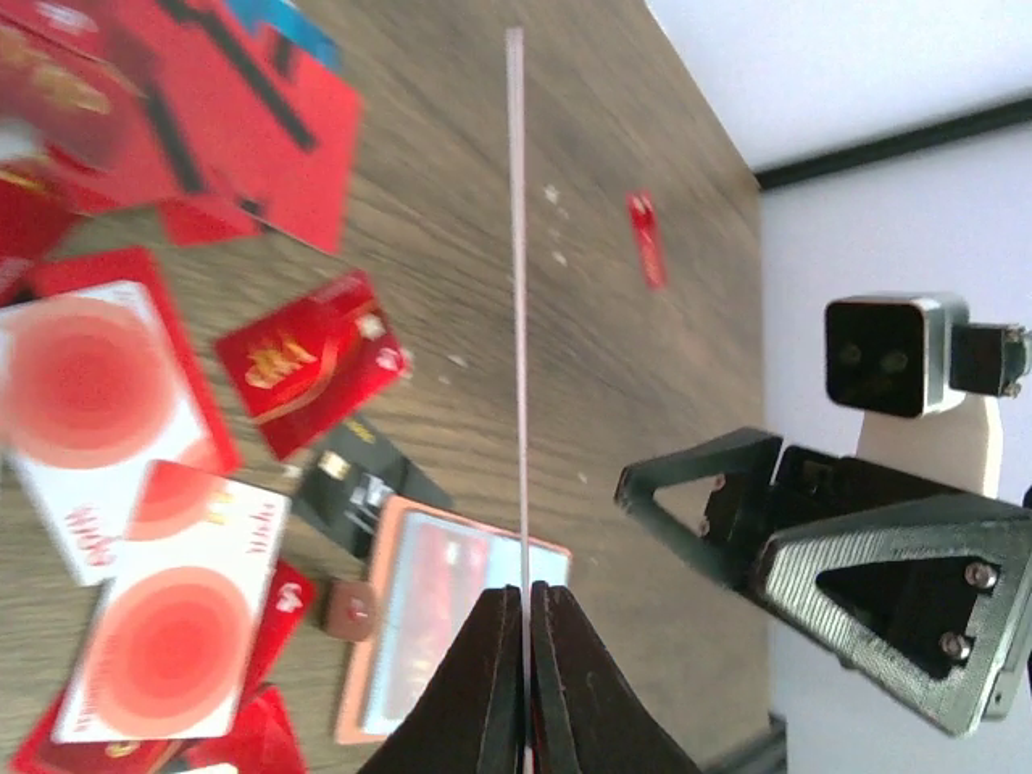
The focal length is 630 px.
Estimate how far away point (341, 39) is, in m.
0.294
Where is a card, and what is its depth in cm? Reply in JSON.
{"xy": [307, 363], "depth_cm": 26.4}
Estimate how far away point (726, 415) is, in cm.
68.5
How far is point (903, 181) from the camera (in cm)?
82.8
